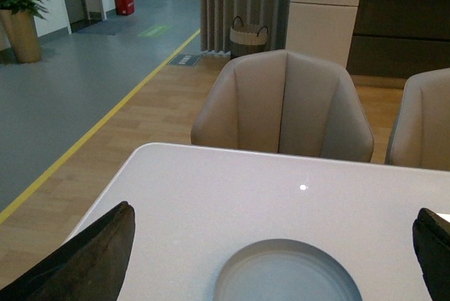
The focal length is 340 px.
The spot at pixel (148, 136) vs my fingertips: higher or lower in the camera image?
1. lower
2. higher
2.
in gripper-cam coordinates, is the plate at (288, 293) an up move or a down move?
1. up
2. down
2.
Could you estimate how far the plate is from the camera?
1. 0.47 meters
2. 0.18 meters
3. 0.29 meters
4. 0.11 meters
1.
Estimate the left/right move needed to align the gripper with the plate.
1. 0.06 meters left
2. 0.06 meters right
2.
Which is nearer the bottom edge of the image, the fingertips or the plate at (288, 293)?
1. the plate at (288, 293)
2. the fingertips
1.
